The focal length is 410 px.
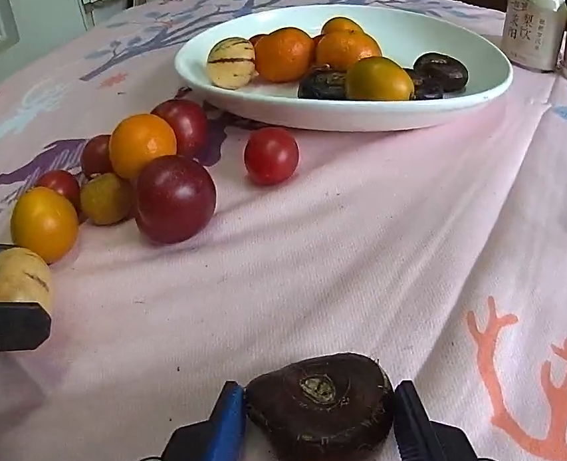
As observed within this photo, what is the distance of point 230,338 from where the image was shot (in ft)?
0.491

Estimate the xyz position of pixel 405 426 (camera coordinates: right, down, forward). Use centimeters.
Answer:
(3.1, 5.0, 9.4)

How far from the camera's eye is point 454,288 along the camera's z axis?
0.509ft

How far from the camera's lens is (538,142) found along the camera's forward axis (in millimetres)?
234

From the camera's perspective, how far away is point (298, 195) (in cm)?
20.7

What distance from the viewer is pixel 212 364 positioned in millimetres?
142

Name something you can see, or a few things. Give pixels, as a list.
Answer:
- dark brown water chestnut [321, 413]

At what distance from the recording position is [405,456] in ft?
0.306

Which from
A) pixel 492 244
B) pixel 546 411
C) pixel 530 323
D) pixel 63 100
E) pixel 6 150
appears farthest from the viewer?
pixel 63 100

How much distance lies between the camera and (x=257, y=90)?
0.948 feet

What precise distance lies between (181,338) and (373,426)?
8.3cm

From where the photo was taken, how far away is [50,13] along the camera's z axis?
3.735ft

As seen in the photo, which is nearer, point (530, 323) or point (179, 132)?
point (530, 323)

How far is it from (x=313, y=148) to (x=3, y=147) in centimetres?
28.5

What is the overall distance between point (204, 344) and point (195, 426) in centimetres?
5.6

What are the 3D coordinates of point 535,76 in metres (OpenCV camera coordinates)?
(0.238, -0.160, 0.326)

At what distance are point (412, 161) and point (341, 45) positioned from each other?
4.00 inches
